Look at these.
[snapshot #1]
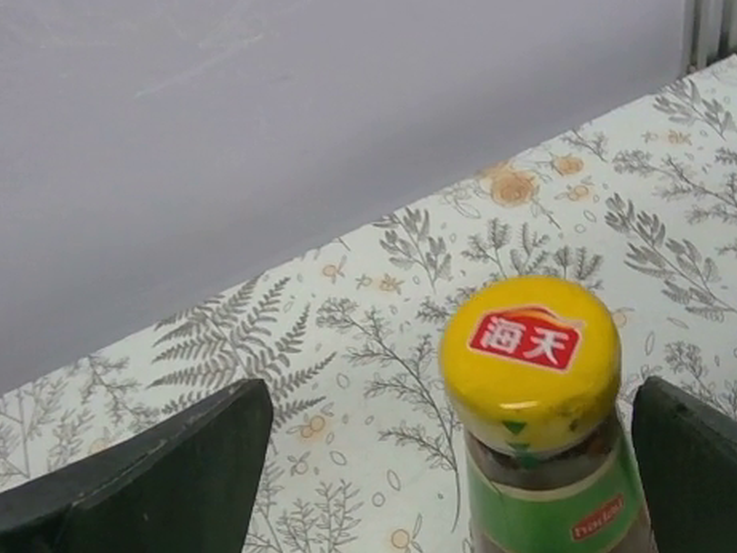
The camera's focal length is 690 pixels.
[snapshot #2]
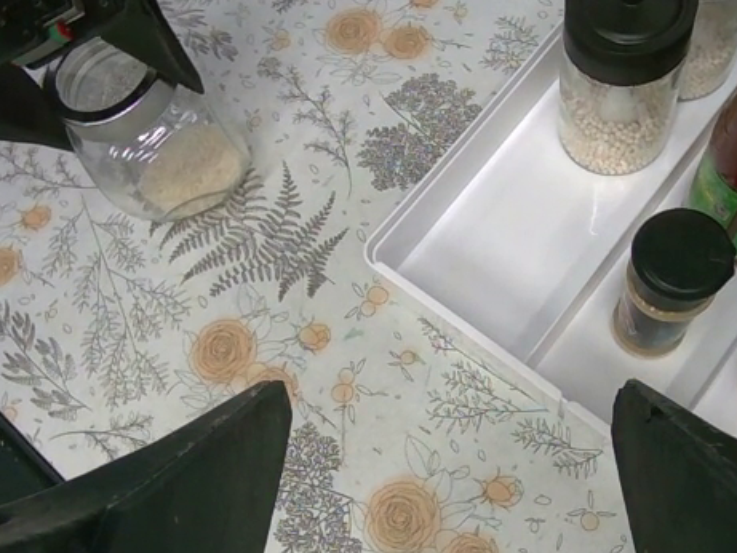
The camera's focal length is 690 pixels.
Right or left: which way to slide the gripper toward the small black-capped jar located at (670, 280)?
To reach the small black-capped jar located at (670, 280), the hand has to go right.
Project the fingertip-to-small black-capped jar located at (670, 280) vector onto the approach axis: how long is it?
Moving straight along its axis, the tool tip reaches the level of the small black-capped jar located at (670, 280) after 0.106 m.
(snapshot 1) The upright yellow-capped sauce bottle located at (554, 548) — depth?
Measured from the camera, the upright yellow-capped sauce bottle located at (554, 548) is 0.149 m away.
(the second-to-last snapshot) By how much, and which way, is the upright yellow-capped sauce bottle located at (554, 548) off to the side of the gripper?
The off-center distance of the upright yellow-capped sauce bottle located at (554, 548) from the gripper centerline is 0.023 m right.
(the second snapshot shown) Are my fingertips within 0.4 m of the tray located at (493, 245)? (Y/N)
Y.
